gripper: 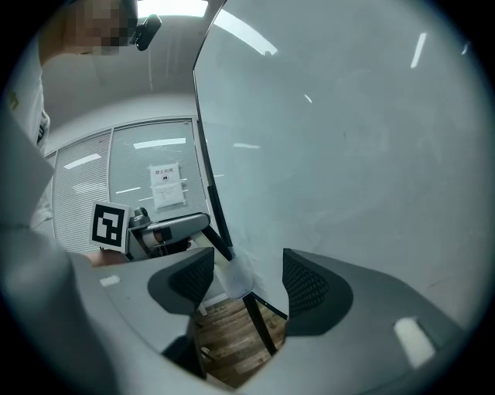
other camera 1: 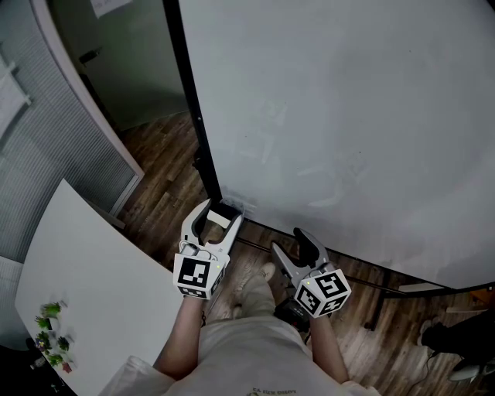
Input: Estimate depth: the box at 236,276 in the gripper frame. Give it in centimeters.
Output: Around 20.8 cm.
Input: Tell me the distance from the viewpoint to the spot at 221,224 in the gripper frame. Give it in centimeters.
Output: Around 30.2 cm.
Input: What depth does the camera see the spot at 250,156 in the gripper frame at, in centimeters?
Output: Around 16.8 cm.
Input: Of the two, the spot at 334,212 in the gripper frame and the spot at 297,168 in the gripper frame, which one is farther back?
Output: The spot at 297,168 in the gripper frame.
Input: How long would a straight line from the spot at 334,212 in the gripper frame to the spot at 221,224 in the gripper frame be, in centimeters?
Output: Around 26.3 cm.
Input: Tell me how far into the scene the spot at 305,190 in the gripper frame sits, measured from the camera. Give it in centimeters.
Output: Around 10.9 cm.
